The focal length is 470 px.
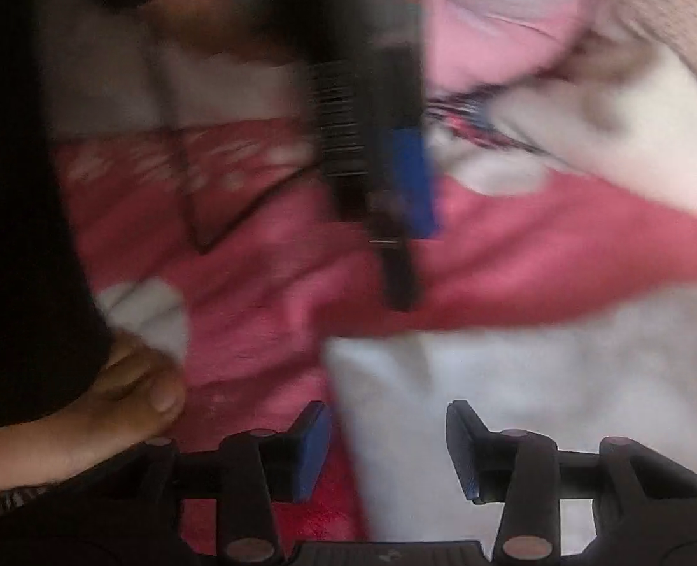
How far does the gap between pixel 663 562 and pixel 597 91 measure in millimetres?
329

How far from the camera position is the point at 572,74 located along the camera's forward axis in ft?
1.046

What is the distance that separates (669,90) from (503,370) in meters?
0.258

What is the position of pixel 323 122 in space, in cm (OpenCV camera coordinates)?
(-0.8, -4.9, 13.9)

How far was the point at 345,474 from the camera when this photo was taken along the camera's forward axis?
0.526 ft

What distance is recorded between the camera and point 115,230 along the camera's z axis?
0.216 metres

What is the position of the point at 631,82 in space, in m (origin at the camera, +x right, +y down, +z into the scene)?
(0.194, -0.143, 0.266)

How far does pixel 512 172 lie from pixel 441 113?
7.9 cm

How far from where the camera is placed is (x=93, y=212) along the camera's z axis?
21.8 cm

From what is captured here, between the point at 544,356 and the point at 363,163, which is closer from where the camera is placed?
the point at 363,163

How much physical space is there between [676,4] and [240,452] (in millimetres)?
401

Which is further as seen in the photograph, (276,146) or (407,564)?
(276,146)

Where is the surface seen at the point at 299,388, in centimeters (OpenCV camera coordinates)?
(-1.9, 4.1, 18.2)

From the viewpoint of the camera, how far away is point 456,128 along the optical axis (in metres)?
0.324

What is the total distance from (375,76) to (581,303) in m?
0.162

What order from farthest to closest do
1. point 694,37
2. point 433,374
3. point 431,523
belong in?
point 694,37 → point 433,374 → point 431,523

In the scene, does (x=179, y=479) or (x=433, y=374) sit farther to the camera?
(x=433, y=374)

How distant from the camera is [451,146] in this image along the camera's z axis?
30.7 centimetres

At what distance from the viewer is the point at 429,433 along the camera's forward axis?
161 mm

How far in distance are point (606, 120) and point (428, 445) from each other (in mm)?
261

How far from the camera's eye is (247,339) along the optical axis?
0.638 ft

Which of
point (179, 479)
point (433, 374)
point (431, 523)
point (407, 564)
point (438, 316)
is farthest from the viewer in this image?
point (438, 316)

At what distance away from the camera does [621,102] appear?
0.271 m
